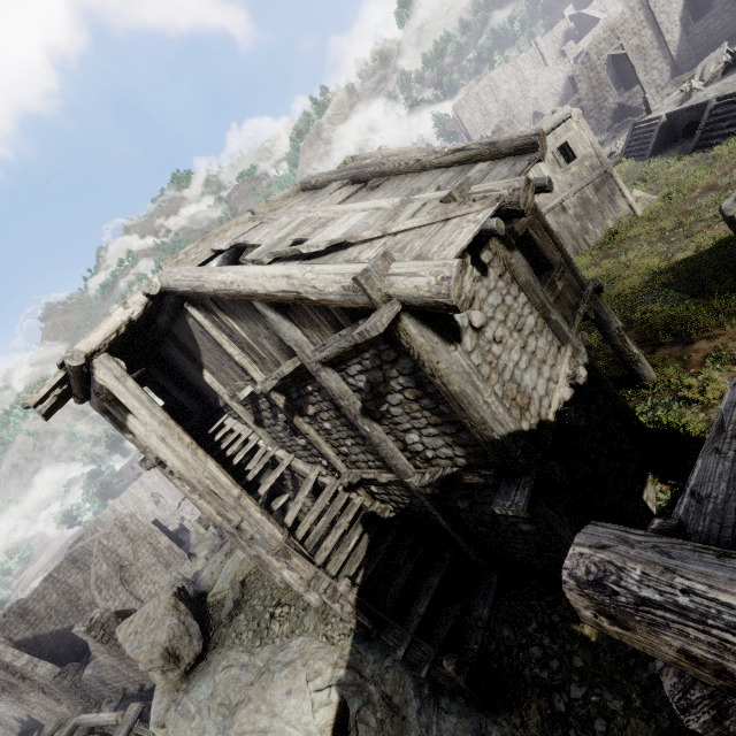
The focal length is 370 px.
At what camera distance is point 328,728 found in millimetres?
7902

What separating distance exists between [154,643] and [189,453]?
30.8 ft

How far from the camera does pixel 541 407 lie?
5.45 metres

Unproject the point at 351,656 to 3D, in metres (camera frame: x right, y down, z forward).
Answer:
(-0.39, 6.73, 8.59)

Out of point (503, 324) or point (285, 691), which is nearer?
point (503, 324)

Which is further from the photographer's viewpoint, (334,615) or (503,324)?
(334,615)

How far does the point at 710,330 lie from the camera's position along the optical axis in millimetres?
8805

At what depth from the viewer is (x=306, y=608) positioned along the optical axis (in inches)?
417

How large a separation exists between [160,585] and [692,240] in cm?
4150

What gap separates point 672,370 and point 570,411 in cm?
519

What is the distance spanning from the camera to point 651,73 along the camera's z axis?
110 ft

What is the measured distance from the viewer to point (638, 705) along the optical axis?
4.84 metres

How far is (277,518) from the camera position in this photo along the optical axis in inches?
547

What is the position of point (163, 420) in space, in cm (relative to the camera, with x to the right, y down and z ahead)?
(-394, 101, 710)

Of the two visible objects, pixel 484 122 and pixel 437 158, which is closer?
pixel 437 158

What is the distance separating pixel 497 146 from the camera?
696 cm

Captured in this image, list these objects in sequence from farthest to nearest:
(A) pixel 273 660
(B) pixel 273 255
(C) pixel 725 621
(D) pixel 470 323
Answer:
1. (A) pixel 273 660
2. (B) pixel 273 255
3. (D) pixel 470 323
4. (C) pixel 725 621

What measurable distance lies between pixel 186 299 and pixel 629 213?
60.4 ft

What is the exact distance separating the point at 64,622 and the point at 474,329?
46.7 meters

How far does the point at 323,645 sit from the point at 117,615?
61.2 ft

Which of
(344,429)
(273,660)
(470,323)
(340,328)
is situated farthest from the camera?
(273,660)

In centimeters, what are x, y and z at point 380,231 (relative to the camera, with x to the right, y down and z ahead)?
(18, -202, 545)

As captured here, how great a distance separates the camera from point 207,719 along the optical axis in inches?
403
